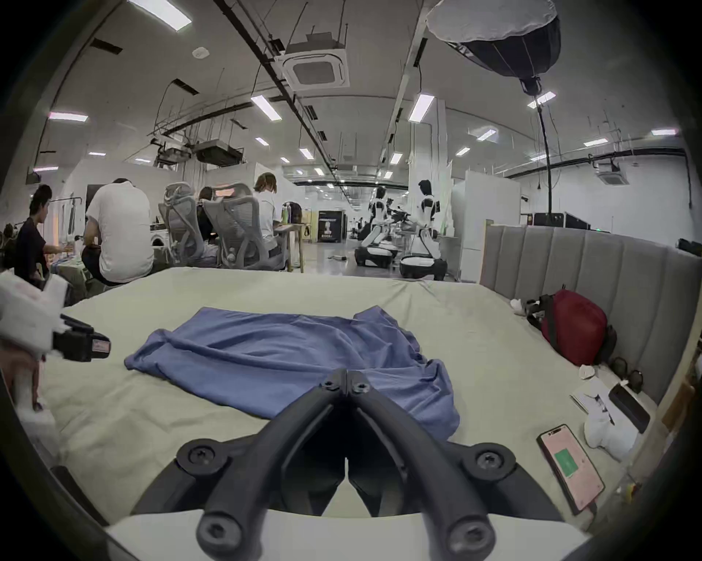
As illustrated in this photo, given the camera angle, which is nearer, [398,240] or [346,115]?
[398,240]

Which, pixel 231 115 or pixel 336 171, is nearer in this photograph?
pixel 231 115

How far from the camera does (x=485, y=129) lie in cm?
487.0

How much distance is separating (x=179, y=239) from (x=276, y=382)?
183.5cm

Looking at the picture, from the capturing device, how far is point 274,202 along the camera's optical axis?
1579mm

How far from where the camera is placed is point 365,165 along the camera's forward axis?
736.1 centimetres

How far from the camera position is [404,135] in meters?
5.56

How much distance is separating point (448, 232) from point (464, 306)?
3.02m

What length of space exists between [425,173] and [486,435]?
6.37 m

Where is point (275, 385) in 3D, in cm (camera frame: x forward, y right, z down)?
(29.4, -12.1, 16.8)

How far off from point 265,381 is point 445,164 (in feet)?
21.53

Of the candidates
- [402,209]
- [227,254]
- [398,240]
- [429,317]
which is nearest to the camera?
[429,317]

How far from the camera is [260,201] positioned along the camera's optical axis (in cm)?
131.4

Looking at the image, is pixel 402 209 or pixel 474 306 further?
pixel 402 209

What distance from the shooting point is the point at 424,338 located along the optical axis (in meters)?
0.49

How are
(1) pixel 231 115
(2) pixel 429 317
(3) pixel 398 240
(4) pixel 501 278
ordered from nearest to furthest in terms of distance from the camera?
(2) pixel 429 317
(4) pixel 501 278
(3) pixel 398 240
(1) pixel 231 115

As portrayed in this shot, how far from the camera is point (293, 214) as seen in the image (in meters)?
2.11

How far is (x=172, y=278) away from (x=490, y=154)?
8.77 metres

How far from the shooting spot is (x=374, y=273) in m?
3.46

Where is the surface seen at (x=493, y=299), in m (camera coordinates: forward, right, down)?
(0.794, 0.639, 0.084)

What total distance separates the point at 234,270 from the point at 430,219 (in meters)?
2.60

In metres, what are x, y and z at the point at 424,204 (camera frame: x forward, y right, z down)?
(2.724, 1.045, -1.084)

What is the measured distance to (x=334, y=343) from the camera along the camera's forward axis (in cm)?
42.1
